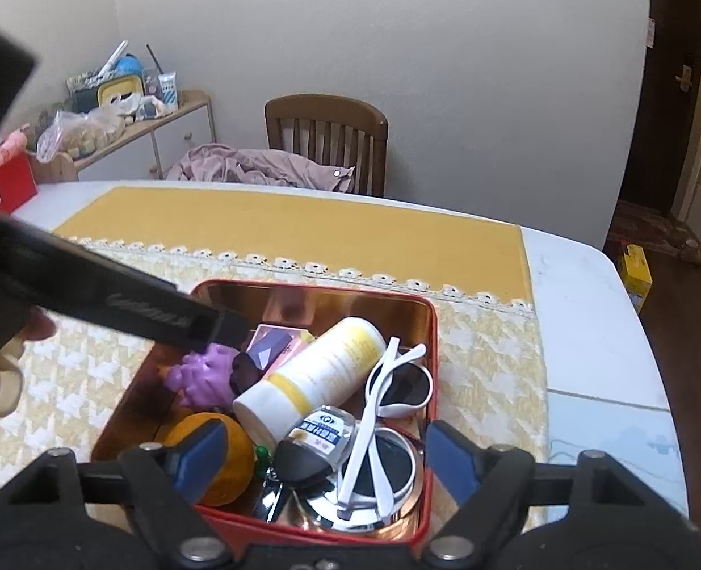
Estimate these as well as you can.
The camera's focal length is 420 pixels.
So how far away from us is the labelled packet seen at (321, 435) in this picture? Close to 21.8 cm.
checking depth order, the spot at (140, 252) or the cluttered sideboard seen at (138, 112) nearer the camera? I'd say the spot at (140, 252).
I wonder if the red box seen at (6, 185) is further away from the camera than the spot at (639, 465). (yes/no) Yes
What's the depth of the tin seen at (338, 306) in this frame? 31.7 cm from the camera.
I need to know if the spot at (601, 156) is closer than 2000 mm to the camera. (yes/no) Yes
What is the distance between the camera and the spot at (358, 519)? Close to 18.8 cm.
